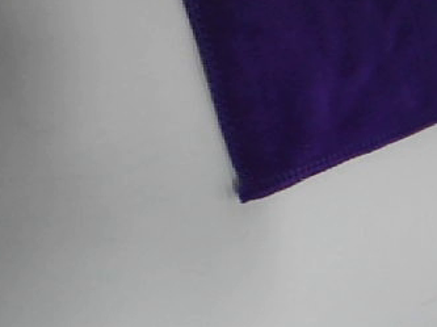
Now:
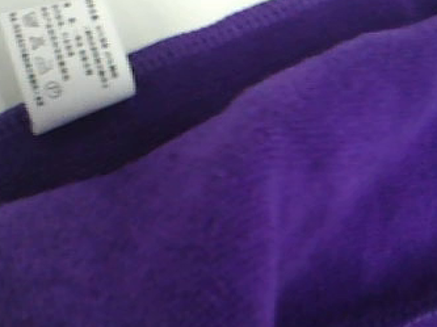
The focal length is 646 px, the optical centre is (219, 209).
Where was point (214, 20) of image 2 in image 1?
out of view
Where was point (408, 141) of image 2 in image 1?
out of view
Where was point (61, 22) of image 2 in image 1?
out of view
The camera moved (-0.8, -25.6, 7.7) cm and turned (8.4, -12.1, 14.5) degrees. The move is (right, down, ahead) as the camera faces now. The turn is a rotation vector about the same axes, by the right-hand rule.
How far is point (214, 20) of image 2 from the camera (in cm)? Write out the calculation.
Match in image 1: out of view, so can't triangulate
Estimated depth ≈ 17.5 cm
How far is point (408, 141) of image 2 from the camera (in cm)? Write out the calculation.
Match in image 1: out of view, so can't triangulate
Estimated depth ≈ 17.0 cm
